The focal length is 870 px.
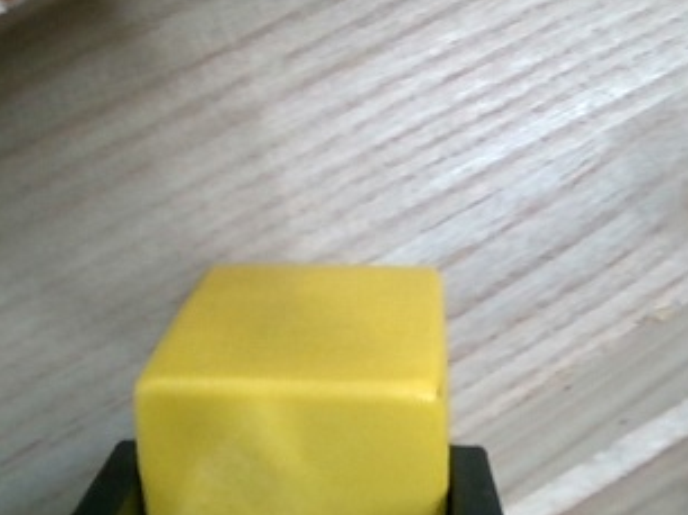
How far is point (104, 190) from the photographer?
21.2 cm

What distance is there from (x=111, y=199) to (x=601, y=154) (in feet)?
0.417

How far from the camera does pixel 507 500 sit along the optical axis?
0.204m

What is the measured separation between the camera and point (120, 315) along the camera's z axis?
0.218 metres

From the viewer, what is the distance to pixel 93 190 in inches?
8.33

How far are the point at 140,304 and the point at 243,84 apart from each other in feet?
0.198

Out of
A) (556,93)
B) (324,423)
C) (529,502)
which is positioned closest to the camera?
(324,423)

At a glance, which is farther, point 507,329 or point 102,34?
point 507,329

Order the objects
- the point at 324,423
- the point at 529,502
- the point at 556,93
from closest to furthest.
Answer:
the point at 324,423 < the point at 529,502 < the point at 556,93

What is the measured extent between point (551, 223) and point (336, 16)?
0.079 m

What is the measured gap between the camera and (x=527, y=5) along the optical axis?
218 mm

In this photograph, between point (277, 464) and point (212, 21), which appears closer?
point (277, 464)

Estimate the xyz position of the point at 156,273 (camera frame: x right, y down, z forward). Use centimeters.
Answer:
(-4.6, 0.3, 21.8)

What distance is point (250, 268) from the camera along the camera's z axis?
0.600 ft

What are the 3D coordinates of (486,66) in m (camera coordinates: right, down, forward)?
(0.037, -0.049, 0.220)

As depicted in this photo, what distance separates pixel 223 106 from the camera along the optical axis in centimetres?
21.2

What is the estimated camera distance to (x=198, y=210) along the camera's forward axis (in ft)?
0.710

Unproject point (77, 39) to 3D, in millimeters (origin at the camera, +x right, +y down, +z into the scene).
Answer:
(-63, -52, 204)

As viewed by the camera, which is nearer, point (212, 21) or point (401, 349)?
point (401, 349)

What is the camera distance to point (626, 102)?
0.227 meters

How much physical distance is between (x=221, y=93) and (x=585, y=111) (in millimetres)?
95

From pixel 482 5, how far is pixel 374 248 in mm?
68

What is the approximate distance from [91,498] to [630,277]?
15.6cm
